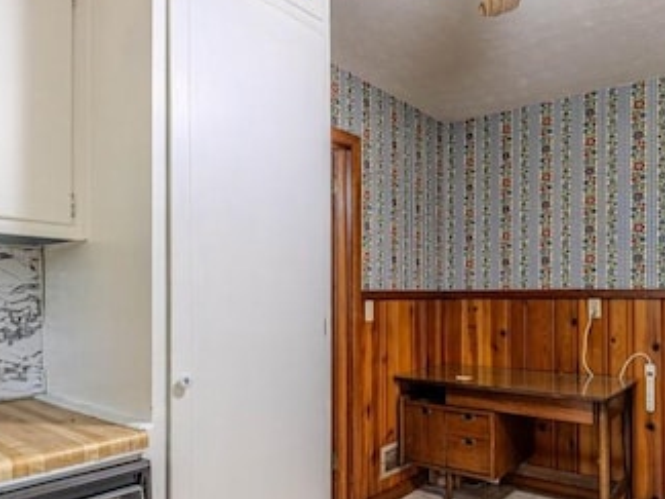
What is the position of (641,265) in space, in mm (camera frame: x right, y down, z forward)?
(1750, 96, 2996)

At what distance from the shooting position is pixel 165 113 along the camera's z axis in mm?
1502

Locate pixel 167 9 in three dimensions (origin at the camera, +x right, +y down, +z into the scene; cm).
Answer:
(-39, -58, 153)

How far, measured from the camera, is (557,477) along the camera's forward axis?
10.3 feet

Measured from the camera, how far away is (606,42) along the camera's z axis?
266cm

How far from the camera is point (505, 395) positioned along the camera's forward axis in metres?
2.77

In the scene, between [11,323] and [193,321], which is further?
[11,323]

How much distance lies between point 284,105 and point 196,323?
73cm

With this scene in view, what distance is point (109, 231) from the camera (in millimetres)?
1594

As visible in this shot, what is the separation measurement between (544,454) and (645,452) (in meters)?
0.59

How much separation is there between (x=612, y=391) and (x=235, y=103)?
7.21ft

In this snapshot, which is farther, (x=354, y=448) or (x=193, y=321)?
(x=354, y=448)

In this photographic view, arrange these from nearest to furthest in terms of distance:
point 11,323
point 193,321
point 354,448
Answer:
point 193,321 → point 11,323 → point 354,448

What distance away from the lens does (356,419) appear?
2.94 m

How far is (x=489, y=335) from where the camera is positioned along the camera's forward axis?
3531mm

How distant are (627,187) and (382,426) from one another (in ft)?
6.42

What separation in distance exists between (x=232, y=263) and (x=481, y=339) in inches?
93.7

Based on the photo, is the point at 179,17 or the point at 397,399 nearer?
the point at 179,17

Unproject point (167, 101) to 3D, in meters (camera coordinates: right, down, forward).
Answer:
(-0.40, -0.36, 1.51)

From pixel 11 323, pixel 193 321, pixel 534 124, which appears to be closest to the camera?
pixel 193 321

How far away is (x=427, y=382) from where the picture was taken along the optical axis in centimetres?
308

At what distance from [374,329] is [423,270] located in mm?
675

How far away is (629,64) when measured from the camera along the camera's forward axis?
2.89 m
